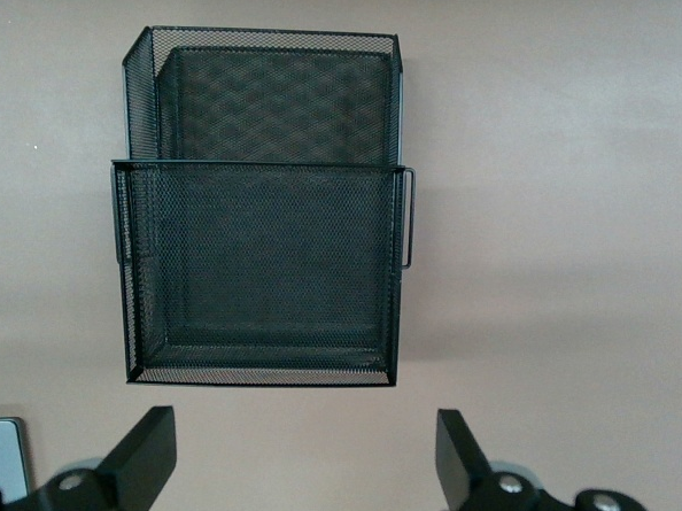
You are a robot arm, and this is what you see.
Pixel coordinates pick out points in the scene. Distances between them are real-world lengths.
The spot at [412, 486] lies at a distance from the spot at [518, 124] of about 19 in.
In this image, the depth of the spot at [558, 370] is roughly 22 in.
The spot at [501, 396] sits 22 in from the camera.
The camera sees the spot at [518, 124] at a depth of 20 in.
